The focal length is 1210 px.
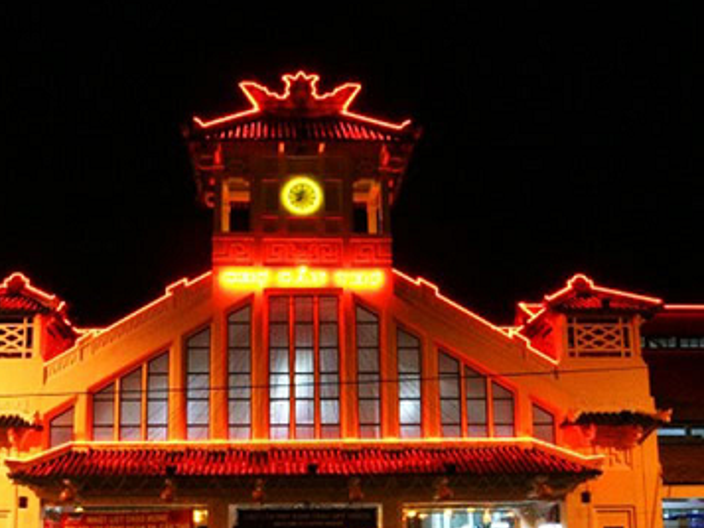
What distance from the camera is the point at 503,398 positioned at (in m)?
34.7

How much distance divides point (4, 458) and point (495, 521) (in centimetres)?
1496

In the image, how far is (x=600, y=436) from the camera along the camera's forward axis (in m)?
34.4

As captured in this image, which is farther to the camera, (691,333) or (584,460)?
(691,333)

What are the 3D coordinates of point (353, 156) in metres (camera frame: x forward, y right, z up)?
(37.03, 0.05, 3.28)

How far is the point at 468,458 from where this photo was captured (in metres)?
32.5

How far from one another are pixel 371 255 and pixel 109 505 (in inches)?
410

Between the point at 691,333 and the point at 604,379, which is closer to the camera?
the point at 604,379

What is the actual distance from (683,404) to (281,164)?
14323 millimetres

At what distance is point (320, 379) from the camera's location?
3426 cm

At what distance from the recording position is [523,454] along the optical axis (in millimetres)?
32641

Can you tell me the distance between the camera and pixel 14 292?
1320 inches

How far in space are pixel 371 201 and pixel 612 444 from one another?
10284 mm

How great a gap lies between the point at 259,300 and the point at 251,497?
572 centimetres

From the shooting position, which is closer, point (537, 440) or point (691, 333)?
point (537, 440)

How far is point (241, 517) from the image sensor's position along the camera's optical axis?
33130mm

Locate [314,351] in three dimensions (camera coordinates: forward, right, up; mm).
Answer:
(34544, -1074, -2513)

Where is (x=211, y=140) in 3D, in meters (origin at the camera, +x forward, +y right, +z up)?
(36.28, -4.22, 3.71)

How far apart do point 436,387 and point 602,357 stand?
4.91 m

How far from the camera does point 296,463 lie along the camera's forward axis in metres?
31.9

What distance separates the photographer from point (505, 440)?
33.4 meters
